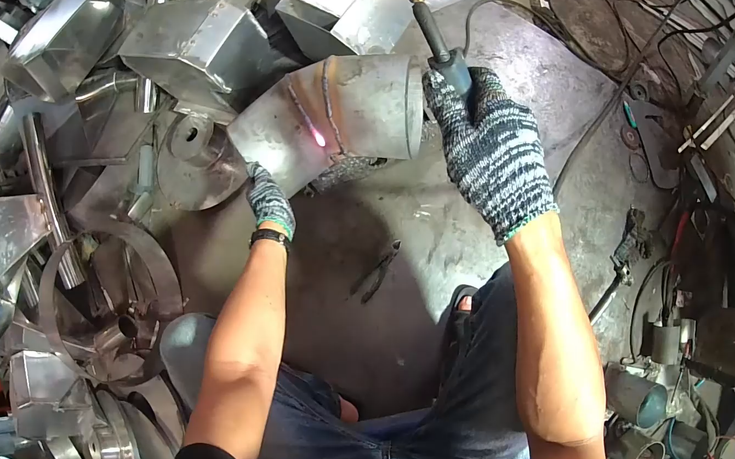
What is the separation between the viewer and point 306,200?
0.884 meters

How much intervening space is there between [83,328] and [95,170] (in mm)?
643

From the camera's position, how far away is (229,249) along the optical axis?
893 millimetres

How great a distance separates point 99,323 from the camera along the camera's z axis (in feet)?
3.018

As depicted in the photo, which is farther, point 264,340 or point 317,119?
point 317,119

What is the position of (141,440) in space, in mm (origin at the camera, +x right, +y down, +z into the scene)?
(-718, 691, 743)

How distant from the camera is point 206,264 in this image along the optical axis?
2.968 feet

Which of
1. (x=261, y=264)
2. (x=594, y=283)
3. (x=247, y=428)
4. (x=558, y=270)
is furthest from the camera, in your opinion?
(x=594, y=283)

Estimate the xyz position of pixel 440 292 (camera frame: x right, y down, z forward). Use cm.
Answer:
(18.1, 15.2, 79.9)

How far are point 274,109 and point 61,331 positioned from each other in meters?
1.329

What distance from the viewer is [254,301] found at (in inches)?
16.63

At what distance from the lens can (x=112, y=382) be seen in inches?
32.72

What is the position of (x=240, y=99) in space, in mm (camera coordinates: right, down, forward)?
(-344, -367, 839)

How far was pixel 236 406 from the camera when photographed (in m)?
0.287

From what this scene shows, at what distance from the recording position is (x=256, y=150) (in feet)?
1.910

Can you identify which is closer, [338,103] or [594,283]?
[338,103]

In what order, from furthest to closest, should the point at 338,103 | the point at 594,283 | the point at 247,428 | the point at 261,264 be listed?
the point at 594,283 > the point at 338,103 > the point at 261,264 > the point at 247,428

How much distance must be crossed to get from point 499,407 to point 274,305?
32.3 cm

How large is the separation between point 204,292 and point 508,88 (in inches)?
42.27

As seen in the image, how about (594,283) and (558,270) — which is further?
(594,283)

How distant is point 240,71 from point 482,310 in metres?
0.759

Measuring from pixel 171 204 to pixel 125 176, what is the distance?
0.610ft

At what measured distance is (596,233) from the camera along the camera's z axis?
74.8cm
